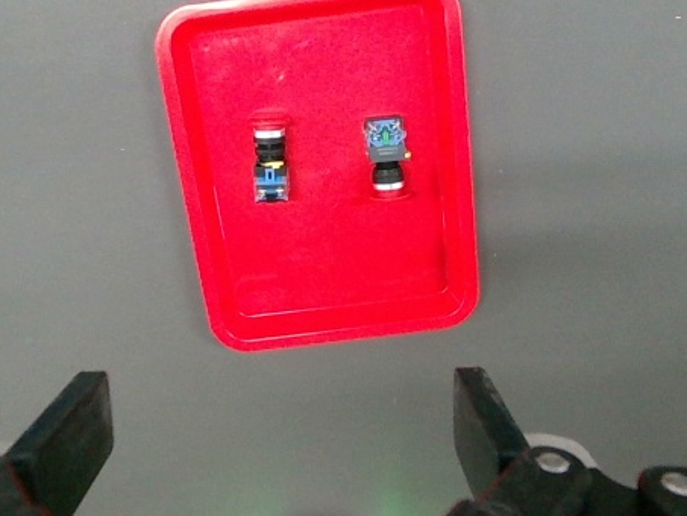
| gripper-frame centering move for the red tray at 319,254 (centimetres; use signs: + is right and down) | (0.7, 4.3) |
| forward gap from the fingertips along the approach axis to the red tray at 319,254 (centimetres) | 42.3 |
